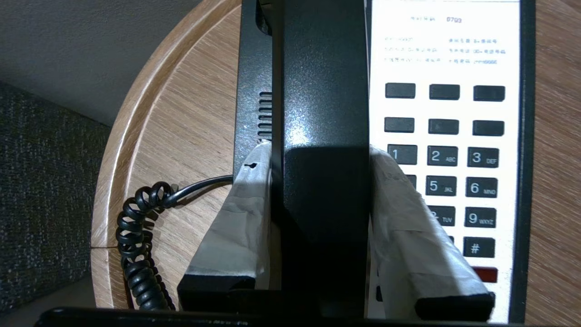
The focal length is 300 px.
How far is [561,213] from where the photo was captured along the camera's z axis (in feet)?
0.606

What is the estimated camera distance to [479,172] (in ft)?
0.479

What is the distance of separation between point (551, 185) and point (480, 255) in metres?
0.089

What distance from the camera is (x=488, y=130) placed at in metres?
0.145

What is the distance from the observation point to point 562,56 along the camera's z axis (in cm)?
19.7

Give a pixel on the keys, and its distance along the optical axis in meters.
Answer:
(442, 156), 0.146 meters

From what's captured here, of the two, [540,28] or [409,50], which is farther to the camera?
[540,28]

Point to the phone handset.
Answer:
[324,91]

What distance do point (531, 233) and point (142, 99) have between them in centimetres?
27.1

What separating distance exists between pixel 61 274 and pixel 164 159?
9.77 inches

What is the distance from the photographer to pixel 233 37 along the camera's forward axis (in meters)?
0.207

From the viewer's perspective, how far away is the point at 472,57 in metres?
0.148

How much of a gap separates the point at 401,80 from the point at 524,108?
2.40 inches

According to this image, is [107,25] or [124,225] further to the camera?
[107,25]

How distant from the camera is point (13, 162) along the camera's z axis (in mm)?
305

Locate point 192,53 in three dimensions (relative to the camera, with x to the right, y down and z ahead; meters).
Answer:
(-0.073, -0.080, 0.206)

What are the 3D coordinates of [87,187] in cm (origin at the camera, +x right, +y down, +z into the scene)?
(-28.9, 2.9, 40.1)

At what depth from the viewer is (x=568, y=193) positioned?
0.611 feet

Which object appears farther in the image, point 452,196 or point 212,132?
point 212,132
